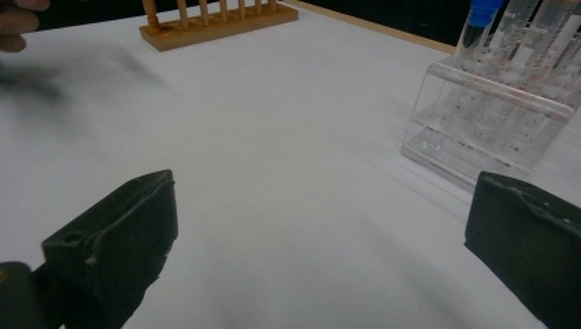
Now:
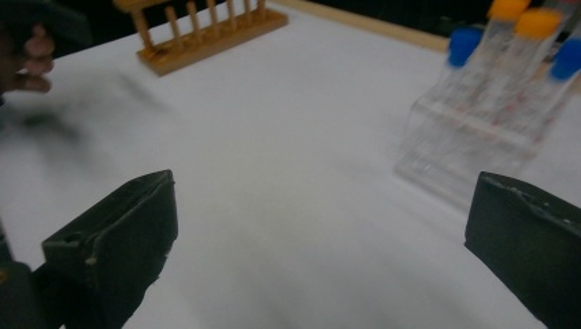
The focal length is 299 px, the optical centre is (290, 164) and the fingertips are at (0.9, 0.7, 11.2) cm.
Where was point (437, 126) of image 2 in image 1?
[454, 95]
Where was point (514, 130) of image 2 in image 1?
[543, 96]
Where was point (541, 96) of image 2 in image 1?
[569, 72]
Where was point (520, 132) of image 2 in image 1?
[550, 98]
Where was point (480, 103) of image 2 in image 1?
[501, 74]
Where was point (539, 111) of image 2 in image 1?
[568, 83]
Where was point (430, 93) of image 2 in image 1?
[447, 62]
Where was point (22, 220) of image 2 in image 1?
out of view
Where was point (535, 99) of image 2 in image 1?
[562, 74]
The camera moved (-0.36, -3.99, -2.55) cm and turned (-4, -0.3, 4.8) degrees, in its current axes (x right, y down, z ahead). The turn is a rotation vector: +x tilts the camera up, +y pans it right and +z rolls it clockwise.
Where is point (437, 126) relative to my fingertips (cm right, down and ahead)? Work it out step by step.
Match in image 1: (454, 95)
Lens distortion: small
Without the rotation = (454, 95) rotated by (4, 0.3, -4.8) degrees = (452, 58)
Disparity in y = 58 − 126 = -68 px
Pixels from centre = 58 − 164 = -106 px
Depth = (focal length × move down − pixels from centre × move ahead) / disparity = (299 × (-3.99) − (-106) × (-2.55)) / (-68) = (-1193.01 − 270.3) / (-68) = -1463.31 / (-68) = 21.5 cm
Right of the camera = (x − centre x) × depth / focal length = (437 − 290) × 21.5 / 299 = 10.6 cm
Down from the camera = (y − centre y) × depth / focal length = (126 − 164) × 21.5 / 299 = -2.7 cm
From the fingertips = (right, down, depth) − fingertips = (10.6, -2.7, 21.5) − (0.9, 0.7, 11.2) = (9.7, -3.4, 10.3) cm
Is that point where the fingertips would close? no
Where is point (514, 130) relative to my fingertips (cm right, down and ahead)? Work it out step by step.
Match in image 1: (543, 96)
Lens distortion: small
Without the rotation = (543, 96) rotated by (4, 0.3, -4.8) degrees = (543, 52)
Disparity in y = 52 − 130 = -78 px
Pixels from centre = 52 − 164 = -112 px
Depth = (focal length × move down − pixels from centre × move ahead) / disparity = (299 × (-3.99) − (-112) × (-2.55)) / (-78) = (-1193.01 − 285.6) / (-78) = -1478.61 / (-78) = 19.0 cm
Right of the camera ≈ 14.4 cm
Down from the camera ≈ -2.1 cm
From the fingertips = (right, down, depth) − fingertips = (14.4, -2.1, 19.0) − (0.9, 0.7, 11.2) = (13.5, -2.8, 7.8) cm
Is that point where the fingertips would close? no
